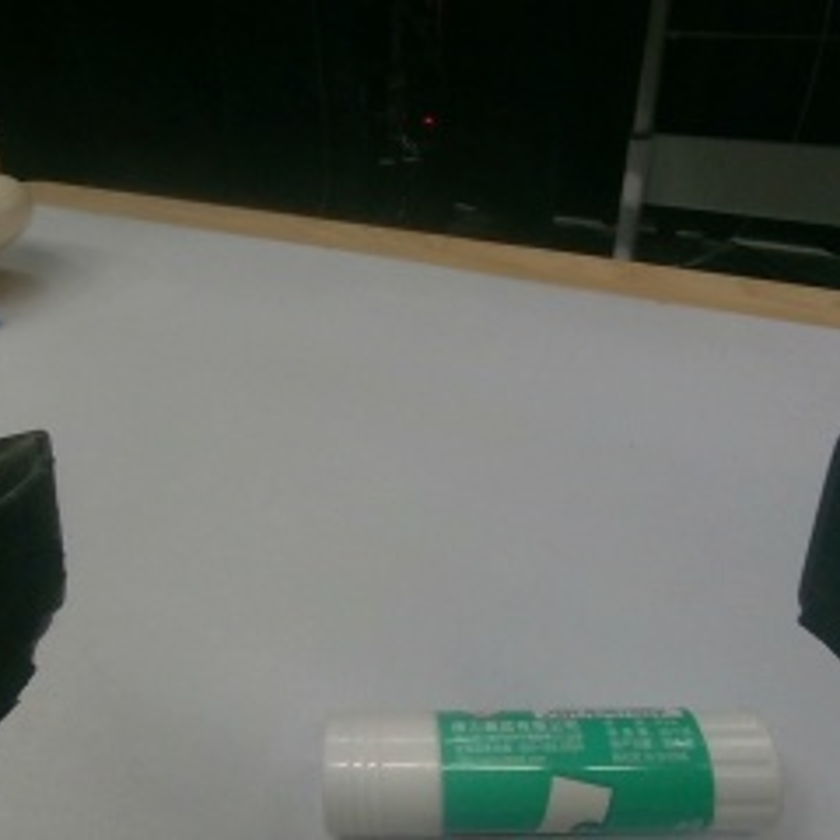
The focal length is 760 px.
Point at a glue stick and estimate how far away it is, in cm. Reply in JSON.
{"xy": [572, 771], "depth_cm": 16.0}
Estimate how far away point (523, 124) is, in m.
1.76
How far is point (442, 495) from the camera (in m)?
0.27
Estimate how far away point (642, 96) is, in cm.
152.9
